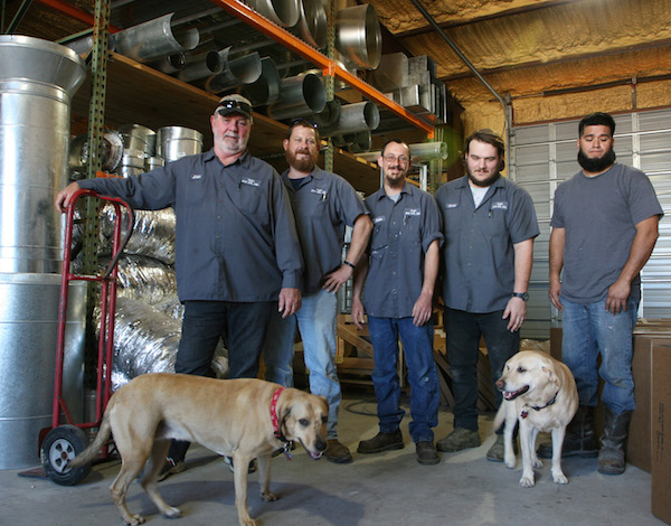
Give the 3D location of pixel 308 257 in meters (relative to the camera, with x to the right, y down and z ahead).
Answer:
(-0.15, -0.03, 3.16)

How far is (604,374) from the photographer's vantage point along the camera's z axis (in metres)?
3.08

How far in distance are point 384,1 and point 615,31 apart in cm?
340

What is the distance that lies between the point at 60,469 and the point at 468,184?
2.61 m

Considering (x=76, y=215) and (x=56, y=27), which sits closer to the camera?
(x=76, y=215)

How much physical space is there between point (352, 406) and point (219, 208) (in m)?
2.61

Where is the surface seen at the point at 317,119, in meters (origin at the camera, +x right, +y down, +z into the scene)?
(-0.16, -1.24, 4.88)

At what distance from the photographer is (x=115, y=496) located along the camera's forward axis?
215 cm

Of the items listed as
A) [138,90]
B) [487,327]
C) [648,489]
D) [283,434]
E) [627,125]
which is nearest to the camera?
[283,434]

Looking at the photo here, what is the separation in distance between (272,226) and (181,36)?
1618 millimetres

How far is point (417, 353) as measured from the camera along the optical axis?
3227 mm

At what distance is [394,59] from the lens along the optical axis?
21.9 ft

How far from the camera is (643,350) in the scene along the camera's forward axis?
3016 mm

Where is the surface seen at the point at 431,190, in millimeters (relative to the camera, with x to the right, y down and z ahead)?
(1166, -880, 6898)

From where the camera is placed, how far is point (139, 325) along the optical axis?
3.31 metres

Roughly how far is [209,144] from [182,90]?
1.71 meters

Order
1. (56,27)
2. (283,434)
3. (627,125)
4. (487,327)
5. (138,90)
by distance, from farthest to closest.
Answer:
(627,125), (56,27), (138,90), (487,327), (283,434)

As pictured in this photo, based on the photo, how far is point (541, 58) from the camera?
8.67m

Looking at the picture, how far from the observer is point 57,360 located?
2.69 m

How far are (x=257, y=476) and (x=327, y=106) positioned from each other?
3204 mm

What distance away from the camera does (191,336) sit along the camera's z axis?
2729 mm

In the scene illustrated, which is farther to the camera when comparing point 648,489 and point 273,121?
point 273,121

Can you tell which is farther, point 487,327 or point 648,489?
point 487,327
